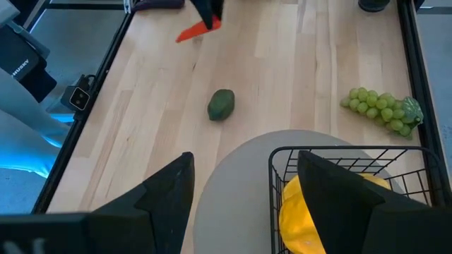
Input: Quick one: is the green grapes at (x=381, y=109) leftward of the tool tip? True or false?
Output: false
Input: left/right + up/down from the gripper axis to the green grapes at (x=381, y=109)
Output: right by 28.6 cm and down by 6.6 cm
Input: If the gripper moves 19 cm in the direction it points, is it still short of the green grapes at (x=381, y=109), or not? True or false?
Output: true
